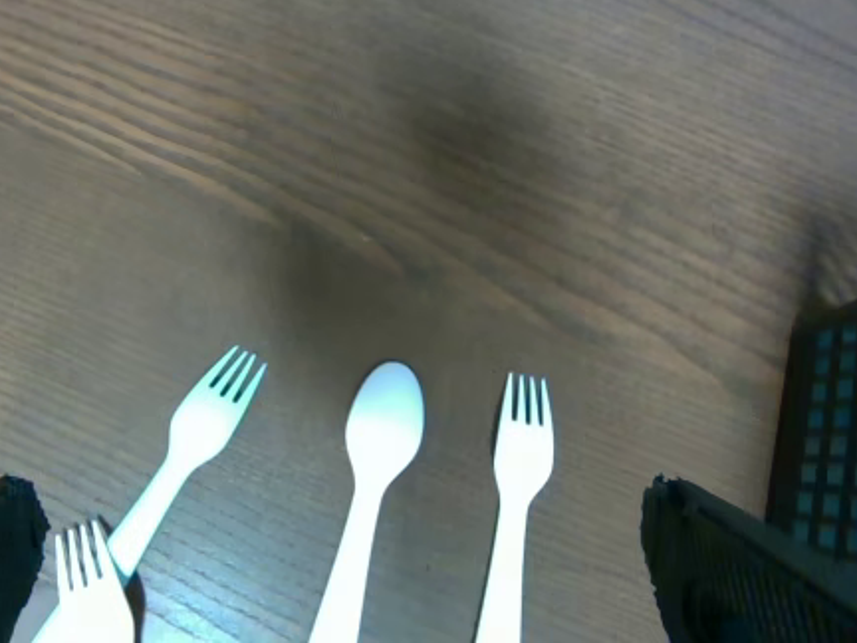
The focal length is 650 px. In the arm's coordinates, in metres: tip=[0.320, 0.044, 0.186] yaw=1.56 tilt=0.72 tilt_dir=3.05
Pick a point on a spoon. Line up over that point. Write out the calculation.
Spoon: pixel (375, 447)
Where the gripper would land: (301, 478)
Offset right in the image ≈ 0.032 m
Offset up in the image ≈ 0.013 m
Image right, in the arm's axes = (cos(yaw), sin(yaw)) = (cos(1.56), sin(1.56)) = (0.011, 1.000)
Image up, in the arm's axes = (-sin(yaw), cos(yaw)) = (-1.000, 0.011)
Move = offset right · image right + offset up · image up = 0.032 · (0.011, 1.000) + 0.013 · (-1.000, 0.011) = (-0.013, 0.032) m
Target = tip + move = (0.320, 0.044) + (-0.013, 0.032) = (0.307, 0.076) m
Length of the move = √((-0.013)² + 0.032²) = 0.035 m
Lined up to begin with (within 0.02 m)? 0.035 ≥ 0.02, so no
